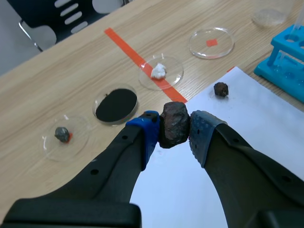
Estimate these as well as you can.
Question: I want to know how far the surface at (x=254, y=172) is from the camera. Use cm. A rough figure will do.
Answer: About 7 cm

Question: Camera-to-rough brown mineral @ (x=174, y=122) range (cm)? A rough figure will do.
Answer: About 12 cm

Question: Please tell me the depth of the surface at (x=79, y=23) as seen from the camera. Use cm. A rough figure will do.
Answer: About 108 cm

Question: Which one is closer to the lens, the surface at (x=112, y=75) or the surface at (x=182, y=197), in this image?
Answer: The surface at (x=182, y=197)

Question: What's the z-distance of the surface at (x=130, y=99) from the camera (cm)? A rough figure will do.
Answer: About 35 cm

